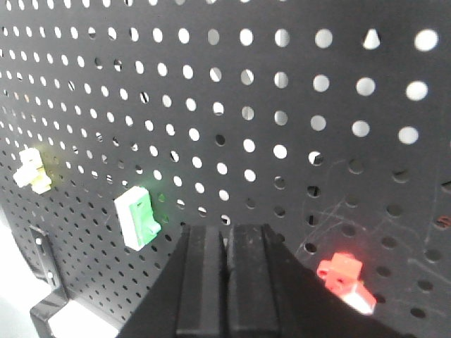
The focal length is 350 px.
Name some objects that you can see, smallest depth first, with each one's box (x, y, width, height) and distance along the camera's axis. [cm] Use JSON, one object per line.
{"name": "black metal bracket", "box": [118, 225, 284, 113], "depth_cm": 7.8}
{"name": "red plastic block", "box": [316, 253, 60, 62], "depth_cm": 16.7}
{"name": "green plastic block", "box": [114, 187, 47, 64], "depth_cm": 22.1}
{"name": "black perforated panel", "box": [0, 0, 451, 337], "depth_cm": 22.1}
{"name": "yellow plastic block", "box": [13, 148, 38, 46], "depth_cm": 28.6}
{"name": "black metal bracket", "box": [30, 226, 38, 112], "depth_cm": 39.0}

